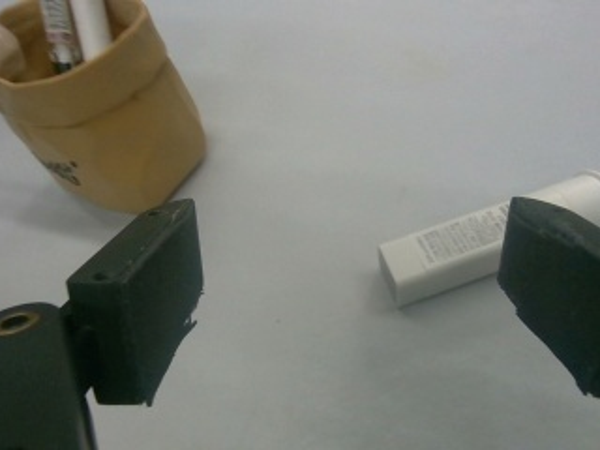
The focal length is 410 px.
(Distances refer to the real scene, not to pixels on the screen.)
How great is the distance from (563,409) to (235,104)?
0.708 feet

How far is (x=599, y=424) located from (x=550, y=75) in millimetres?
179

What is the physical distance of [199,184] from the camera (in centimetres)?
21.1

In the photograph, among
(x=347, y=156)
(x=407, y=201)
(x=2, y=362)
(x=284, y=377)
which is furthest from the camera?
(x=347, y=156)

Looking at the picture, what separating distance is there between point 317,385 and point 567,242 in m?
0.10

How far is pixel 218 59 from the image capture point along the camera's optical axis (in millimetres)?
277

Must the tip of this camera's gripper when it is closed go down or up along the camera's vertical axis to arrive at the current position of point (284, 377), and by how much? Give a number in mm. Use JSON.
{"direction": "down", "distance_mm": 48}

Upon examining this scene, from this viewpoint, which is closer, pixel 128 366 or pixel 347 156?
pixel 128 366

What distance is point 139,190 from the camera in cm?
18.7

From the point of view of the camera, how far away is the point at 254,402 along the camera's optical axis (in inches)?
5.65

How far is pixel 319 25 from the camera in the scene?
11.15 inches

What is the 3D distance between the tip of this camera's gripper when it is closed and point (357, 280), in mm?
56

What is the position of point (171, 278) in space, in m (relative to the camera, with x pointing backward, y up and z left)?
(-0.084, -0.011, 0.026)

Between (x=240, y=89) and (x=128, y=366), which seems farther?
(x=240, y=89)

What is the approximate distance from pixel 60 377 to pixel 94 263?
22mm

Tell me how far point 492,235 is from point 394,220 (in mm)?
46

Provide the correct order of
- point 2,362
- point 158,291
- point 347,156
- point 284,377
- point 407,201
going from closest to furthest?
point 2,362 → point 158,291 → point 284,377 → point 407,201 → point 347,156

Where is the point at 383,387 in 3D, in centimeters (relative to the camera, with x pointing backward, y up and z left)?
(-13.9, -5.6, -2.9)

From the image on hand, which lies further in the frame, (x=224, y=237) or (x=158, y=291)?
(x=224, y=237)

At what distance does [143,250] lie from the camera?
0.07m

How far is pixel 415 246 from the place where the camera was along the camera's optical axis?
0.15 meters

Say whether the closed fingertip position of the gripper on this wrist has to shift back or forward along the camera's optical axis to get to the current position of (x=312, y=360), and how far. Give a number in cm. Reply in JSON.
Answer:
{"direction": "forward", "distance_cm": 3.7}

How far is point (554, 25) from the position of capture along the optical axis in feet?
0.79

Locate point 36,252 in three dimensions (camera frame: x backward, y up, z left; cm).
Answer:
(-20.1, -1.3, 12.6)

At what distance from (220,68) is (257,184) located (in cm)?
11.1

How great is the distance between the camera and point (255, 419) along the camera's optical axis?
140 mm

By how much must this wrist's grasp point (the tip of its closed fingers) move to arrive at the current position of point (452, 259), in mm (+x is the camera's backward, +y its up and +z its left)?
(-29, -6, -39)
